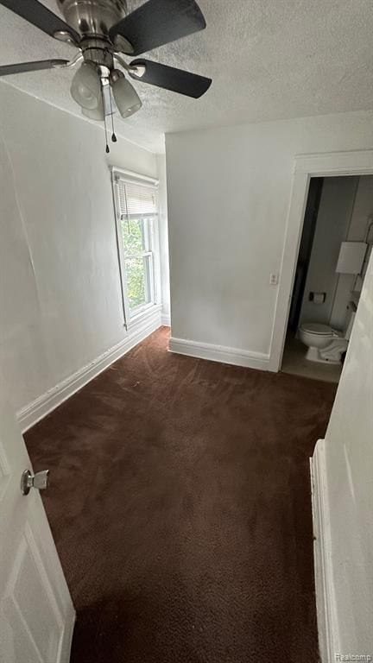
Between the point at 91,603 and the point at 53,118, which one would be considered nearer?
the point at 91,603

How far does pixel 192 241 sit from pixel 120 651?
2.79 metres

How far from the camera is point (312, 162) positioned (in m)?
2.15

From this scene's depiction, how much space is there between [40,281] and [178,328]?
5.16 ft

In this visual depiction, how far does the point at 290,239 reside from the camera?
239cm

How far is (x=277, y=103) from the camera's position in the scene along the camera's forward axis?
1839 mm

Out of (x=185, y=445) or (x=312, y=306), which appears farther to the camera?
(x=312, y=306)

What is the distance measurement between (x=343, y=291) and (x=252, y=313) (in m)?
1.39

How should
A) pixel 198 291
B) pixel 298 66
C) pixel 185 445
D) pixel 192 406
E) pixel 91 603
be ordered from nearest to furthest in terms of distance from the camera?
pixel 91 603 → pixel 298 66 → pixel 185 445 → pixel 192 406 → pixel 198 291

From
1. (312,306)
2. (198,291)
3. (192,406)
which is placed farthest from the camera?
(312,306)

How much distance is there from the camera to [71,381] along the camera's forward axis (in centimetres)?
251

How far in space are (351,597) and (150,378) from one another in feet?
7.12

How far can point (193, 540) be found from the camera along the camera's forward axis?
138 centimetres

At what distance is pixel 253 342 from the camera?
9.47 feet

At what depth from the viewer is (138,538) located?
1391 millimetres

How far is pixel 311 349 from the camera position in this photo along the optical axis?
10.3ft

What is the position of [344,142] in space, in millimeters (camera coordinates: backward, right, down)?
(-2041, 1211, -1456)

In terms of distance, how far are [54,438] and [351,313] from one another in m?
3.22

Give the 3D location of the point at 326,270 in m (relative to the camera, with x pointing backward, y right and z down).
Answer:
(-3.31, 1.75, -0.76)

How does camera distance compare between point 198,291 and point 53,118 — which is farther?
point 198,291

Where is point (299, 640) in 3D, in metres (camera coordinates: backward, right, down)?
(-1.06, 0.45, 1.23)

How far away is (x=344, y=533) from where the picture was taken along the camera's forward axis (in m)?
1.04

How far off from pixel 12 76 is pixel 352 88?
2.06 m
